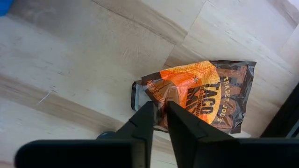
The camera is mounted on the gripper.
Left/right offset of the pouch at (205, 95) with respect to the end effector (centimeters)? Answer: It's 3.9 cm to the right.
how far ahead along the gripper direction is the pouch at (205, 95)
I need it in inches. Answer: Approx. 0.9 in.
